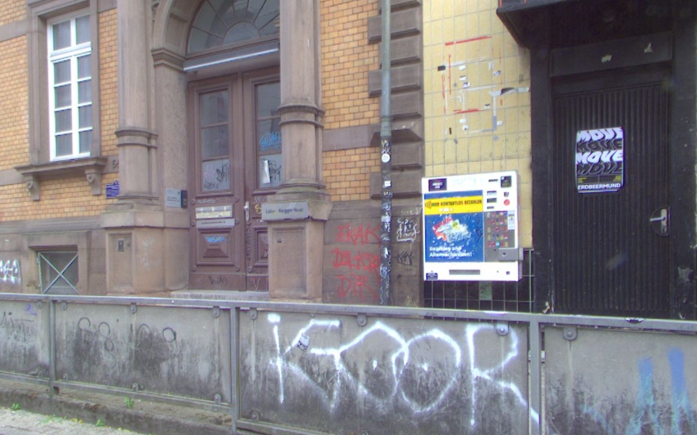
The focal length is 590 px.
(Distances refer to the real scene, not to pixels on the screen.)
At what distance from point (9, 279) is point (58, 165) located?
2.10m

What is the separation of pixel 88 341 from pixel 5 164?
6272mm

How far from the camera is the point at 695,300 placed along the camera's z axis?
5.63 metres

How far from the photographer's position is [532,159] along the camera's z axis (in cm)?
625

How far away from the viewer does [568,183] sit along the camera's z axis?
20.6 feet

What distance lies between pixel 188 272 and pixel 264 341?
483 centimetres

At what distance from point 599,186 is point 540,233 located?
715mm

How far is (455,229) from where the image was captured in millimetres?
6026

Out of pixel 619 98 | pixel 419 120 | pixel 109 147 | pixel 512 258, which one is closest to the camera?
pixel 512 258

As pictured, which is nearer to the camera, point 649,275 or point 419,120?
point 649,275

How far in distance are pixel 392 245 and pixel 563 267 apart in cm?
175

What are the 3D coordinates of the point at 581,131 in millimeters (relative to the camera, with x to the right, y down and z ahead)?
(2320, -819, 6244)

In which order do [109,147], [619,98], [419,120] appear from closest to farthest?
1. [619,98]
2. [419,120]
3. [109,147]

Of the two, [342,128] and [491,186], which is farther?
[342,128]

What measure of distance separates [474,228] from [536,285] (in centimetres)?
86

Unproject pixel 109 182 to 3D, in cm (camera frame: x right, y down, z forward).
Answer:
(-358, -52, 861)

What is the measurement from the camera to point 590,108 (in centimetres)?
623

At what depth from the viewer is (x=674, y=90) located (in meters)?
5.94

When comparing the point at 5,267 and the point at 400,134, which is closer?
the point at 400,134

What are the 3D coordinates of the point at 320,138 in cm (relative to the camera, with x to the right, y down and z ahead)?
(-34, -90, 712)

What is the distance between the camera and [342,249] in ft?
22.4

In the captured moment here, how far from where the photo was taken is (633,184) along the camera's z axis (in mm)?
6059

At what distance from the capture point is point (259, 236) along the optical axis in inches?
320
